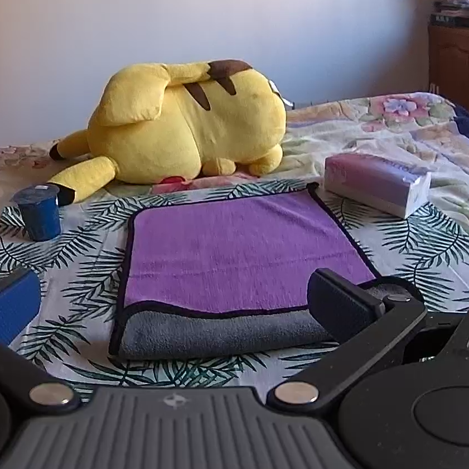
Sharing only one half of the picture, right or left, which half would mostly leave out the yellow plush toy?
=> right
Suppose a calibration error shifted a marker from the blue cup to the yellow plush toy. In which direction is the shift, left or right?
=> right
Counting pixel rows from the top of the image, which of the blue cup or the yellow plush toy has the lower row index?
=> the yellow plush toy
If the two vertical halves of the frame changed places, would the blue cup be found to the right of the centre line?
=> yes
